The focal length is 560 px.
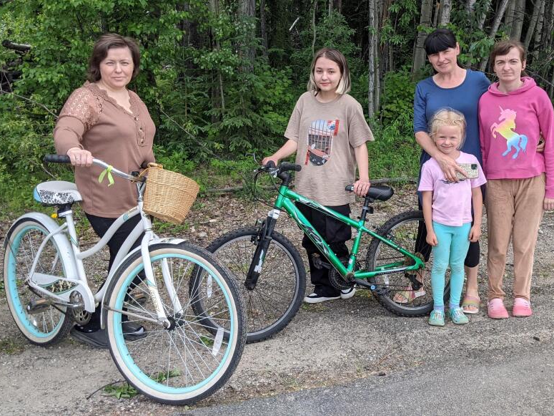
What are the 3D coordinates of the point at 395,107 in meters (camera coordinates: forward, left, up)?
(9.61, -2.04, 1.73)

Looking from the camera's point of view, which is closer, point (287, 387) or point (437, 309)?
point (287, 387)

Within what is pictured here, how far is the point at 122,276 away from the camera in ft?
10.2

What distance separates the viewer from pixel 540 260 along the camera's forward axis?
542cm

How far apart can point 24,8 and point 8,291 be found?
3837mm

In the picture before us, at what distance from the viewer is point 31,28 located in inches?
277

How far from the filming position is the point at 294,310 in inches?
155

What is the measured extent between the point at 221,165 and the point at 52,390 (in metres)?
4.84

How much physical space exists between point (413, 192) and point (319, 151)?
3.70 m

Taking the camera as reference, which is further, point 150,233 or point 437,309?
point 437,309

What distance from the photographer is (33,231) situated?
399 centimetres

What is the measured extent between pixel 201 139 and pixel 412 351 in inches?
209

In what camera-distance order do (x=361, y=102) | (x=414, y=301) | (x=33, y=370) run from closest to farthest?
(x=33, y=370) < (x=414, y=301) < (x=361, y=102)

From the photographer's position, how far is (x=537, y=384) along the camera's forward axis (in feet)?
10.6

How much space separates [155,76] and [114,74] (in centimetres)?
463

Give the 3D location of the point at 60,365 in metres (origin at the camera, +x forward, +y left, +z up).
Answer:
(3.58, 1.38, -1.00)

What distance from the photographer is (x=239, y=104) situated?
818 cm

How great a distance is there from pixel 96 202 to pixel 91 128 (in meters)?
0.45

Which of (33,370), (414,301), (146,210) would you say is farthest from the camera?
(414,301)

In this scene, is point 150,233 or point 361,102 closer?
point 150,233

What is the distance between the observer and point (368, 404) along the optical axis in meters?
3.08

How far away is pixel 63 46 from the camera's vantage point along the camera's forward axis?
681 cm

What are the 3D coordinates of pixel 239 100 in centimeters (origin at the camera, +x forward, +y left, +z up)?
(827, 55, 158)
